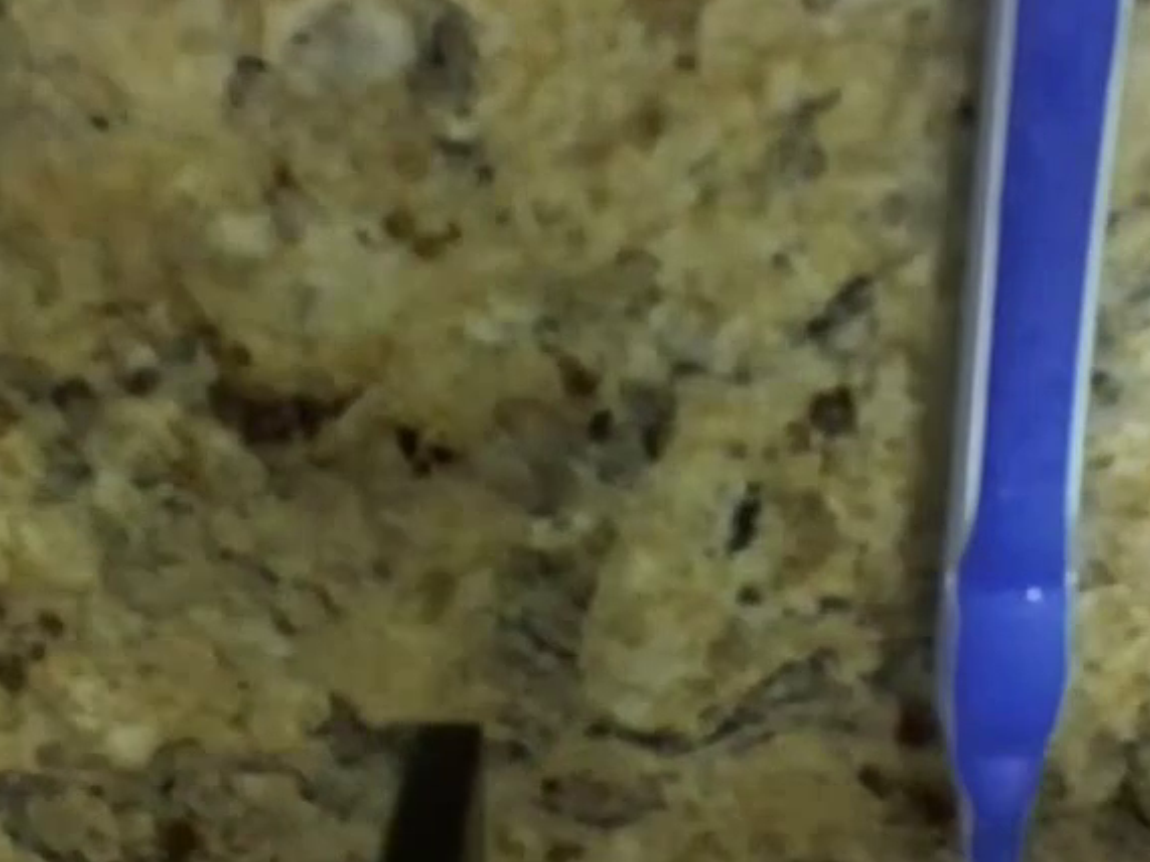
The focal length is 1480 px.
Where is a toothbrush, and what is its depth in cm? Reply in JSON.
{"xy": [1032, 232], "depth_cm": 13.2}
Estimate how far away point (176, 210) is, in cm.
14.1
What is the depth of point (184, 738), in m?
0.170
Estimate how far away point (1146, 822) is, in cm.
16.9
